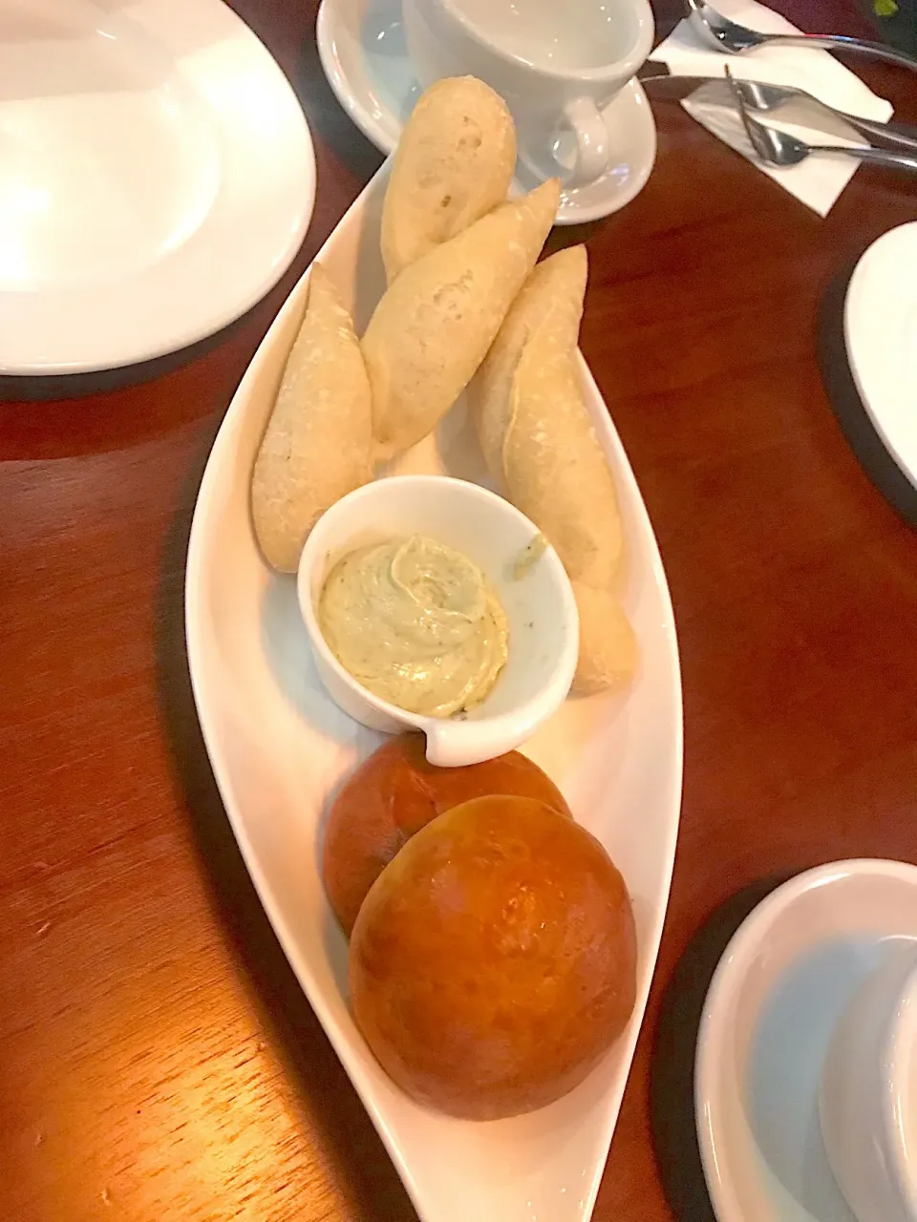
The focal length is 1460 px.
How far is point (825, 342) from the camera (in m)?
0.57
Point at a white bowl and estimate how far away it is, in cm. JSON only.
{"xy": [518, 598], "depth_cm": 42.0}
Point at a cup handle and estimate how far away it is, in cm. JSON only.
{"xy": [586, 140], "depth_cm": 49.6}
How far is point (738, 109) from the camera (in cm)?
61.6
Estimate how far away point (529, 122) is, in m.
0.51
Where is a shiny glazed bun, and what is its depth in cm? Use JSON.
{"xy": [494, 958], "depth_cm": 33.8}
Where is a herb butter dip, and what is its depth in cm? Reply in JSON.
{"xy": [415, 626], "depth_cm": 39.7}
